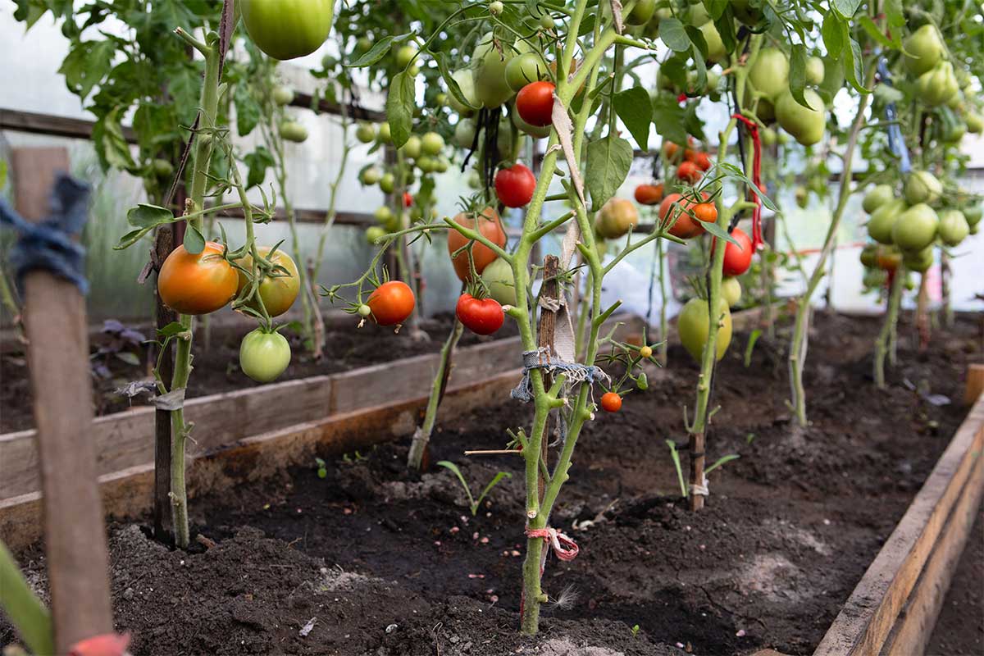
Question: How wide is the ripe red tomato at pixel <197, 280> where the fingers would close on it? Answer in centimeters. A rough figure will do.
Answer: 7 cm

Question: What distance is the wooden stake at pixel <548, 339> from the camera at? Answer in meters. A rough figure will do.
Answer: 0.96 m

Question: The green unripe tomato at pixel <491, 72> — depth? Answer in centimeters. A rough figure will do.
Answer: 100 cm

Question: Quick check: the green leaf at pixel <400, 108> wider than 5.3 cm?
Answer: no

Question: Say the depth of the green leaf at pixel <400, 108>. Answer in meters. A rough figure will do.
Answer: 0.97 m

